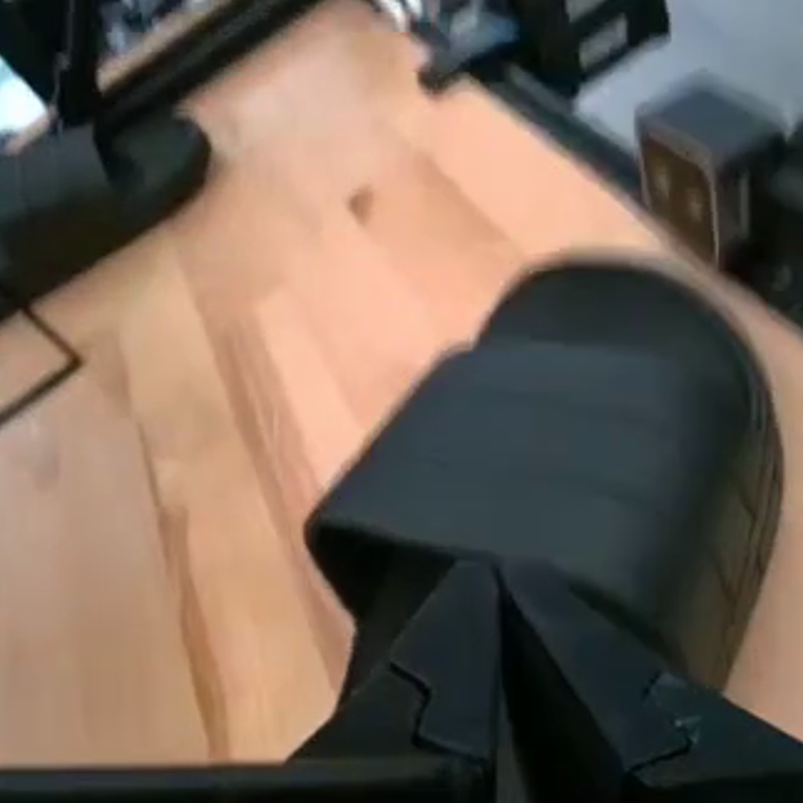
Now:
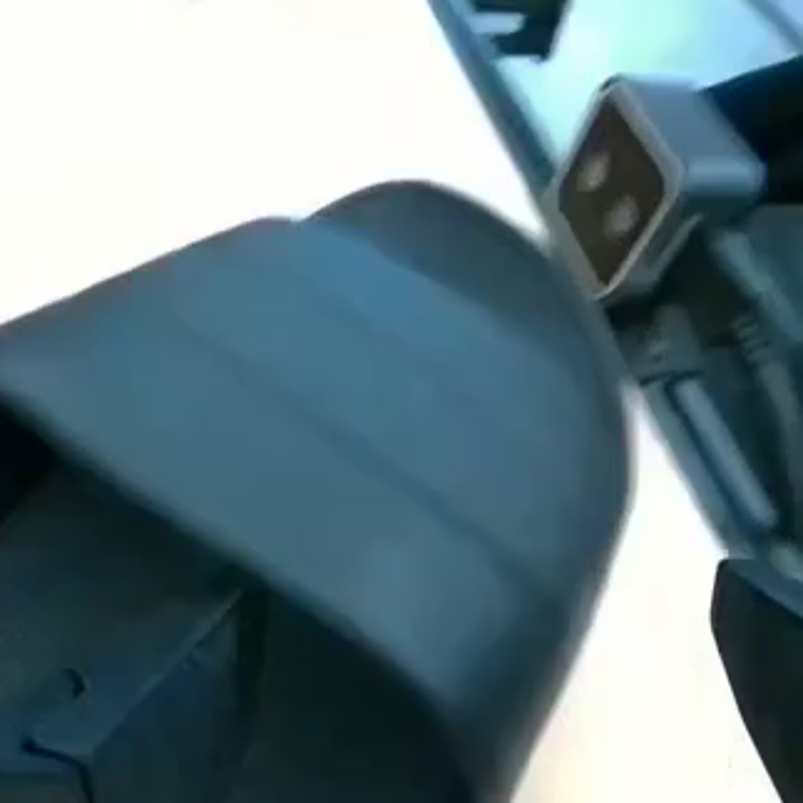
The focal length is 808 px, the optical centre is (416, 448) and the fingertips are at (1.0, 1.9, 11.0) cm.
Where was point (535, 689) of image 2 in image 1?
[699, 576]
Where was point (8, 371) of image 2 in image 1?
[341, 514]
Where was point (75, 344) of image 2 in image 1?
[369, 488]
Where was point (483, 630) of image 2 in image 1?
[641, 552]
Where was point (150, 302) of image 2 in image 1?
[399, 450]
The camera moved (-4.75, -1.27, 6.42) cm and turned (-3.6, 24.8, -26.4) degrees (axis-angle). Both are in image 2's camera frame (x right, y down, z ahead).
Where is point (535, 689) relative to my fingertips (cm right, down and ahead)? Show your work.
In image 1: (699, 576)
Lens distortion: small
Without the rotation = (699, 576) rotated by (3.6, -24.8, 26.4) degrees = (279, 550)
Disparity in x = 279 - 535 = -256 px
Pixels from centre = 279 - 416 = -137 px
Depth = (focal length * move right - pixels from centre * move ahead) / disparity = (808 * (-4.75) - (-137) * 6.42) / (-256) = (-3838 - (-879.54)) / (-256) = -2958.46 / (-256) = 11.6 cm
Right of the camera = (x - centre x) * depth / focal length = (535 - 416) * 11.6 / 808 = 1.7 cm
Down from the camera = (y - centre y) * depth / focal length = (689 - 448) * 11.6 / 808 = 3.5 cm
From the fingertips = (right, down, depth) - fingertips = (1.7, 3.5, 11.6) - (1.0, 1.9, 11.0) = (0.7, 1.6, 0.6) cm
Between the fingers? maybe
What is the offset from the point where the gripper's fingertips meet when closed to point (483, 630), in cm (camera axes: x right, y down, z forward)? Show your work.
In image 1: (641, 552)
Lens distortion: small
Without the rotation = (641, 552) rotated by (3.6, -24.8, 26.4) degrees = (239, 509)
Disparity in x = 239 - 483 = -244 px
Pixels from centre = 239 - 416 = -177 px
Depth = (focal length * move right - pixels from centre * move ahead) / disparity = (808 * (-4.75) - (-177) * 6.42) / (-244) = (-3838 - (-1136.34)) / (-244) = -2701.66 / (-244) = 11.1 cm
Right of the camera = (x - centre x) * depth / focal length = (483 - 416) * 11.1 / 808 = 0.9 cm
Down from the camera = (y - centre y) * depth / focal length = (630 - 448) * 11.1 / 808 = 2.5 cm
From the fingertips = (right, down, depth) - fingertips = (0.9, 2.5, 11.1) - (1.0, 1.9, 11.0) = (-0.1, 0.6, 0.1) cm
Between the fingers? yes
